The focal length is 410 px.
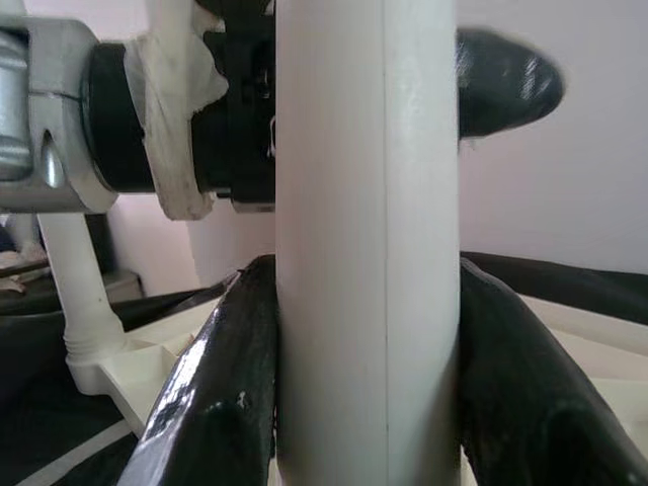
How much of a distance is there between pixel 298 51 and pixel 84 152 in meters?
0.07

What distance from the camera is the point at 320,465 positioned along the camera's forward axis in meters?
0.07

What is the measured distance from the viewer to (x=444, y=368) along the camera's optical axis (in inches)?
2.63

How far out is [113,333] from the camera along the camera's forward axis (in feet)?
1.22

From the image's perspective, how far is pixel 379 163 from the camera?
0.06 metres

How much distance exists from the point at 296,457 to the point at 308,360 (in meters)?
0.02

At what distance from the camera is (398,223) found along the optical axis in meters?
0.06

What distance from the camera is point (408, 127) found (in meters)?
0.06

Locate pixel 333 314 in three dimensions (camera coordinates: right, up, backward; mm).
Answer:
(1, -12, -65)

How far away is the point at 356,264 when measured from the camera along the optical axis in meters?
0.06

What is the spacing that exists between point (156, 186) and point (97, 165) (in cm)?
1.8

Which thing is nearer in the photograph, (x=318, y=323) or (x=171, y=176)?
(x=318, y=323)

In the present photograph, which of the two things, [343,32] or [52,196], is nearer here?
[343,32]

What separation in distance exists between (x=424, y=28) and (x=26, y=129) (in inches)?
3.78

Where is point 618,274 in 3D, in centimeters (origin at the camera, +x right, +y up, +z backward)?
(34.4, -4.4, -47.4)

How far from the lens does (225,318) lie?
0.07 m

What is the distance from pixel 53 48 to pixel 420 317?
0.351 feet

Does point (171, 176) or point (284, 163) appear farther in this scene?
point (171, 176)

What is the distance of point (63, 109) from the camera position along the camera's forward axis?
100 mm

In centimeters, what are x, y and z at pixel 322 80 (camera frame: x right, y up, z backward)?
(0.0, 2.5, -6.5)

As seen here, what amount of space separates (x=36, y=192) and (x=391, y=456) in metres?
0.10
